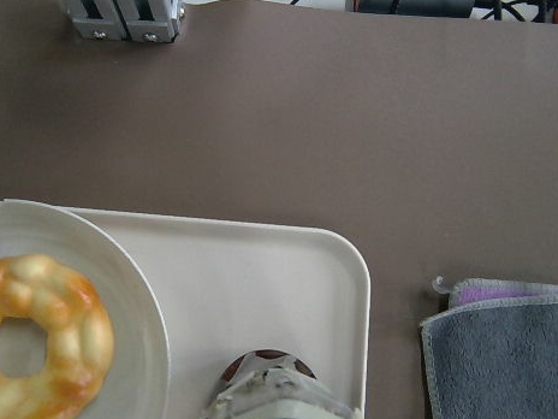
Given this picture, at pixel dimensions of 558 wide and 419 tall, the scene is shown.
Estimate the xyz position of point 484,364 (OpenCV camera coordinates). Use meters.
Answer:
(0.122, 0.092, 0.336)

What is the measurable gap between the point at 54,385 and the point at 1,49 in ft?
0.729

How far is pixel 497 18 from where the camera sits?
40.1 centimetres

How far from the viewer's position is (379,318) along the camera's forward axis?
345mm

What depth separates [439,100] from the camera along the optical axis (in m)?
0.372

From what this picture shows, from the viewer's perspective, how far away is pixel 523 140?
371mm

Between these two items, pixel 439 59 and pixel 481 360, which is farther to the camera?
pixel 439 59

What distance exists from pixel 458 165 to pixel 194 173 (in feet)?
0.557

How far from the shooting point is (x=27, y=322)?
324mm

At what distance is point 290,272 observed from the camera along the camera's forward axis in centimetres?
34.6

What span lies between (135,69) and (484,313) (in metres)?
0.268

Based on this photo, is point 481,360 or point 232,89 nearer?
point 481,360

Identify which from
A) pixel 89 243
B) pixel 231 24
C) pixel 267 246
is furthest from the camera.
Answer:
pixel 231 24

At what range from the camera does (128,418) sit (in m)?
0.319

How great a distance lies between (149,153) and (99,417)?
0.164m

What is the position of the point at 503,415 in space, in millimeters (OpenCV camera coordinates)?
(131, 121, 331)

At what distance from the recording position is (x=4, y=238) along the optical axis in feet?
1.077

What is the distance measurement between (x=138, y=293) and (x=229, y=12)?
0.195 m

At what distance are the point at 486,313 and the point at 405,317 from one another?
0.047m

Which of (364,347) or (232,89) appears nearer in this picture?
(364,347)

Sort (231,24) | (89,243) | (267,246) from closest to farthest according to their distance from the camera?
(89,243), (267,246), (231,24)

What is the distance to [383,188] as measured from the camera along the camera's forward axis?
36.0 centimetres

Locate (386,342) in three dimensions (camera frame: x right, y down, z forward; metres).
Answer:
(0.066, 0.081, 0.343)
